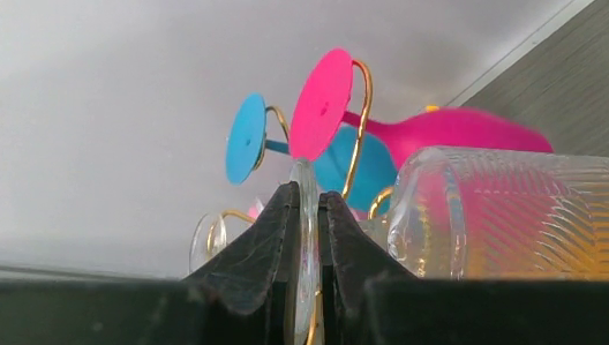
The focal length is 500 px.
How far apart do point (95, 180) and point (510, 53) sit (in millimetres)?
606

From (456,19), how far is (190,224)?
0.563 metres

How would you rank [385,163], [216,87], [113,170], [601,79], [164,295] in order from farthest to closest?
[113,170], [216,87], [601,79], [385,163], [164,295]

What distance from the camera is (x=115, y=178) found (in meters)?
0.747

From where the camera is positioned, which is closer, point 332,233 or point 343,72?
point 332,233

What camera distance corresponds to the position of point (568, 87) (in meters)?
0.538

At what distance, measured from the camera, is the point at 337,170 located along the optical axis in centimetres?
41.8

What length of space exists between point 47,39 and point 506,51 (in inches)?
21.24

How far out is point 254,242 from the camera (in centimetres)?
10.1

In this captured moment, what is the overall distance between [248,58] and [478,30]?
0.281 m

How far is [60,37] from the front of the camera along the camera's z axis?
527mm

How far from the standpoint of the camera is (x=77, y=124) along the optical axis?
0.640 meters

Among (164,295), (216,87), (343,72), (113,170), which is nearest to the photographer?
(164,295)

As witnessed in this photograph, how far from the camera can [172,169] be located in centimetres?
74.5

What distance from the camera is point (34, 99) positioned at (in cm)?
59.6

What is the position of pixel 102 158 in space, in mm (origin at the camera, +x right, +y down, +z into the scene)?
(-282, -20, 702)

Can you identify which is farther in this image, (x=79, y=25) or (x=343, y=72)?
(x=79, y=25)

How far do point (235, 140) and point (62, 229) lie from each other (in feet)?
1.842

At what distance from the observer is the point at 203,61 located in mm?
581

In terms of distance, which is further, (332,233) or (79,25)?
(79,25)

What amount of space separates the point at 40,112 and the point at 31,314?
26.01 inches

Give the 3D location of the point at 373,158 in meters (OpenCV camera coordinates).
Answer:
(0.058, -0.012, 0.418)

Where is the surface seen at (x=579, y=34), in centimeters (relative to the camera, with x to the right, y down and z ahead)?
(30.8, -15.5, 53.8)
